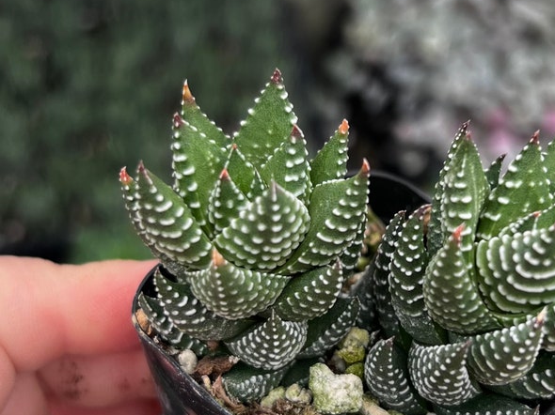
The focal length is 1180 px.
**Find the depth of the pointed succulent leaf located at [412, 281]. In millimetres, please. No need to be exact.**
188 millimeters

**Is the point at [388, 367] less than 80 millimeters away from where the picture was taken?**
No

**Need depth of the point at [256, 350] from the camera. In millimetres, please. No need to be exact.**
187 millimeters

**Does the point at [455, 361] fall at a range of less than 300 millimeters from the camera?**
Yes

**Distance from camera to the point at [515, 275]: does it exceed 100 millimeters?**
Yes

